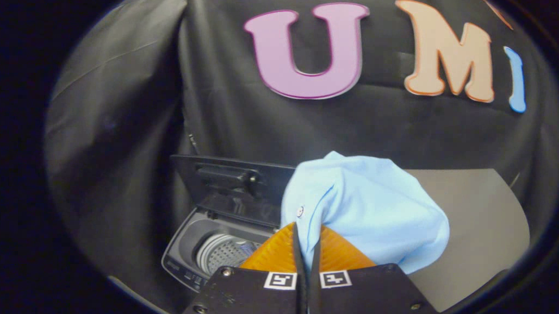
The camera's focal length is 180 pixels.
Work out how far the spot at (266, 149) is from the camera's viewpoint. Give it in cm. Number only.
53.6
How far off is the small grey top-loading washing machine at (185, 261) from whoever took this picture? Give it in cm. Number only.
32.1
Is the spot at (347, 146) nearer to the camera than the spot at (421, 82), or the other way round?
spot at (421, 82)
